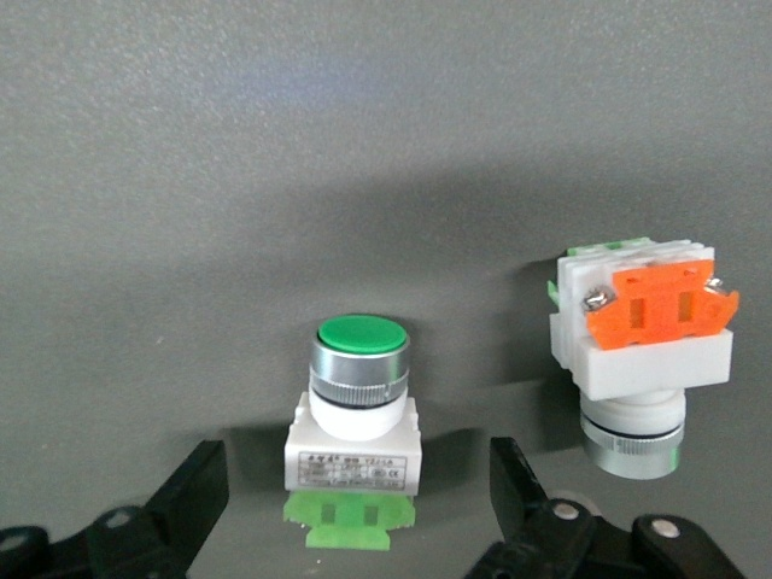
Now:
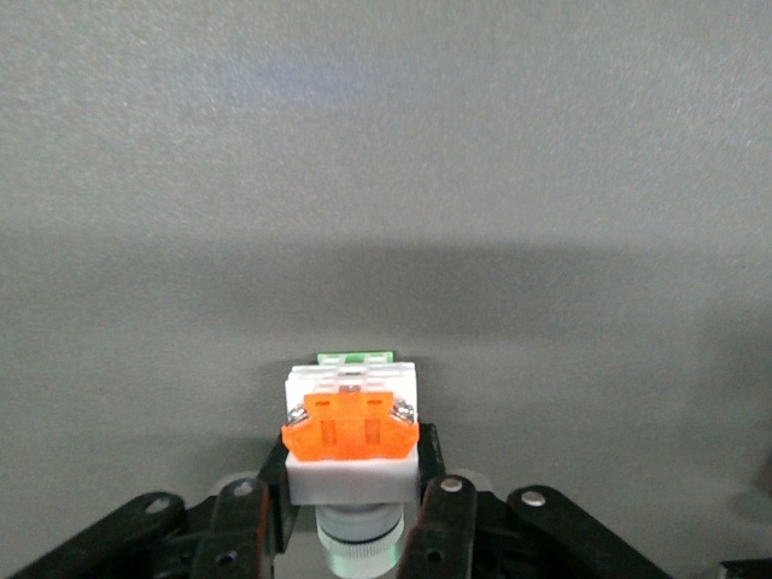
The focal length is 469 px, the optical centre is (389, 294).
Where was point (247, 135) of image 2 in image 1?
[431, 16]
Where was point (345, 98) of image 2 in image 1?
out of view
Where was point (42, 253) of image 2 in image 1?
[238, 200]
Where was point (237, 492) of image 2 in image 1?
on the gripper
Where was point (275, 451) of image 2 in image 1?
on the gripper
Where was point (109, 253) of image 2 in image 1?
[303, 186]
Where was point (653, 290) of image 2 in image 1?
out of view
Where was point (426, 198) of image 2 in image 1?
[640, 44]
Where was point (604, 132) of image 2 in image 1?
out of view
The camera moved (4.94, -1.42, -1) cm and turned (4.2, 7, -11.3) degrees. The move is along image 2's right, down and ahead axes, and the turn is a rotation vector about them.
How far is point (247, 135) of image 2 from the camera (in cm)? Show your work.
Match in image 1: (431, 16)
Lens distortion: small
Without the rotation = (431, 16) rotated by (-4.2, -7, 11.3) degrees = (421, 70)
Disparity in x = 421 - 247 = 174 px
Pixels from centre = 421 - 389 = 32 px
Depth = (focal length * move right - pixels from centre * move ahead) / disparity = (469 * 4.94 - 32 * (-1)) / 174 = (2316.86 - (-32)) / 174 = 2348.86 / 174 = 13.5 cm
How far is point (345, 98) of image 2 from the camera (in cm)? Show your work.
Match in image 1: out of view, so can't triangulate
Estimated depth: about 13.4 cm
